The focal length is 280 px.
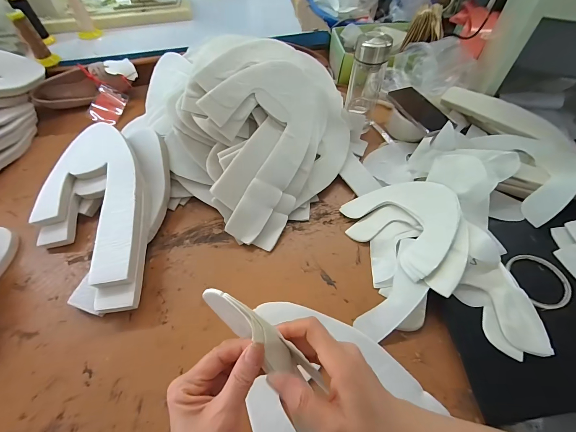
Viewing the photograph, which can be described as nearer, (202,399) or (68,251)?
(202,399)

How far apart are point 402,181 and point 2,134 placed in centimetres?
85.5

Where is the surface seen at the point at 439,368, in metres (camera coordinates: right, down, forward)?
(0.204, 0.205, 0.373)

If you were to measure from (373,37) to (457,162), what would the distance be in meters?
0.282

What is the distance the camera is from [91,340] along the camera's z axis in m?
0.401

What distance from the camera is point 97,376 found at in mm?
373

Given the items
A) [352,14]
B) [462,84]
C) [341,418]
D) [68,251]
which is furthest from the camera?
[352,14]

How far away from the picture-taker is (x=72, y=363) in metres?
0.384

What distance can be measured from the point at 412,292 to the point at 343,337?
121 mm

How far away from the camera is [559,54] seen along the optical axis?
100.5cm

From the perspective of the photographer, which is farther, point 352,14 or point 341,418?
point 352,14

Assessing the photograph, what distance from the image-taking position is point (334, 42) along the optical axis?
0.806 m

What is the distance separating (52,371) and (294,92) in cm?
57.0

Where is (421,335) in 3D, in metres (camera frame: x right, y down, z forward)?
(0.192, 0.172, 0.397)

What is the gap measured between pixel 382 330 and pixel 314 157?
313 millimetres

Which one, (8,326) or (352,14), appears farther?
(352,14)

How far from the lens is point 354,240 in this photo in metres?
0.491

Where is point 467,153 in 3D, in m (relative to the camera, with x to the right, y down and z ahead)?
(0.341, -0.118, 0.522)

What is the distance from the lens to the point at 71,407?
35.3 cm

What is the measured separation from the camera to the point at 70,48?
32.37 inches

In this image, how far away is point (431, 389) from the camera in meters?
0.362

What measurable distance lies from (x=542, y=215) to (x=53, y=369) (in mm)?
796

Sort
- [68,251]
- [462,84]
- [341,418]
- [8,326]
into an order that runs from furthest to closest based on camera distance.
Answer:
[462,84] > [68,251] > [8,326] > [341,418]
